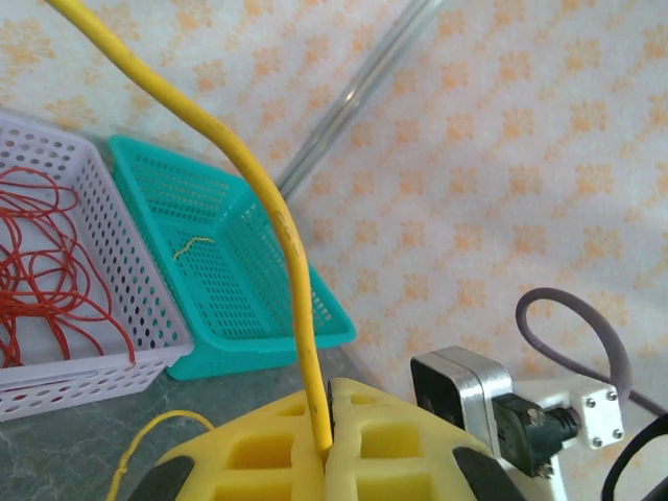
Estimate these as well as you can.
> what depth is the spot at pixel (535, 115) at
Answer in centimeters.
63.5 cm from the camera.
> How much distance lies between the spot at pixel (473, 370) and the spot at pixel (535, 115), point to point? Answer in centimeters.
Around 60.7 cm, point to point.
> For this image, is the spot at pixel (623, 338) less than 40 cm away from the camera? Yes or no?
No.
